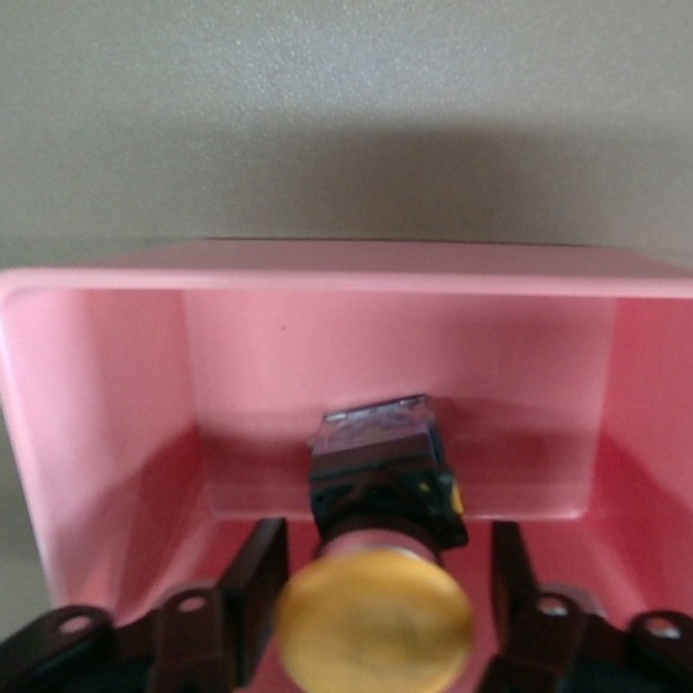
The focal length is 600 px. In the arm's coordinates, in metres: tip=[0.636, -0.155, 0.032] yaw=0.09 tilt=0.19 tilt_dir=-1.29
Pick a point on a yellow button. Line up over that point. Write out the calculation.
Yellow button: at (374, 629)
Going straight down, the gripper lands at: (394, 480)
Error right in the image ≈ -0.002 m
Error up in the image ≈ 0.017 m (as if seen from straight overhead; perspective puts the point's pixel below the landing spot)
Image right, in the arm's axes = (cos(yaw), sin(yaw)) = (cos(0.09), sin(0.09)) = (0.996, 0.090)
Image up, in the arm's axes = (-sin(yaw), cos(yaw)) = (-0.090, 0.996)
Move = error right × image right + error up × image up = -0.002 × (0.996, 0.090) + 0.017 × (-0.090, 0.996) = (-0.004, 0.017) m
New position = tip + move = (0.636, -0.155) + (-0.004, 0.017) = (0.632, -0.138) m
Distance to move = √((-0.004)² + 0.017²) = 0.017 m
Lined up before the move (within 0.02 m)? 0.017 < 0.02, so yes
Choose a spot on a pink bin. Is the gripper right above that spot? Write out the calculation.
Pink bin: at (91, 411)
Going straight down, the gripper lands at: (394, 480)
Error right in the image ≈ -0.064 m
Error up in the image ≈ 0.053 m
Image right, in the arm's axes = (cos(yaw), sin(yaw)) = (cos(0.09), sin(0.09)) = (0.996, 0.090)
Image up, in the arm's axes = (-sin(yaw), cos(yaw)) = (-0.090, 0.996)
Move = error right × image right + error up × image up = -0.064 × (0.996, 0.090) + 0.053 × (-0.090, 0.996) = (-0.069, 0.047) m
New position = tip + move = (0.636, -0.155) + (-0.069, 0.047) = (0.567, -0.108) m
Distance to move = √((-0.069)² + 0.047²) = 0.083 m
Lined up (within 0.02 m)? 0.083 ≥ 0.02, so no
